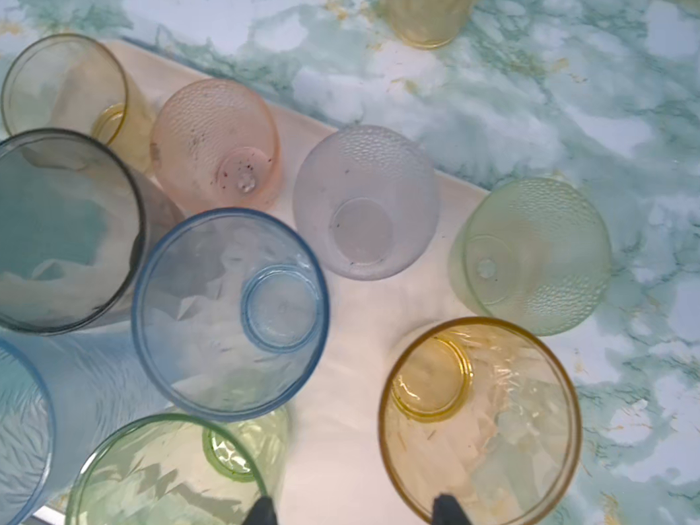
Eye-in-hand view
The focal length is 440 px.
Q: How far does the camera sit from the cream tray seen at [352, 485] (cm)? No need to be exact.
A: 31cm
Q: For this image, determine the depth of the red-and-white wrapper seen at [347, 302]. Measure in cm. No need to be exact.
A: Not visible
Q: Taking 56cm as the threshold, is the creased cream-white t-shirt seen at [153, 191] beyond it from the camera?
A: Not visible
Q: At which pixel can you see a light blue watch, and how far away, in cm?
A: Not found
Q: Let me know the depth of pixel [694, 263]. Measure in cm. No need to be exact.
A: 33cm
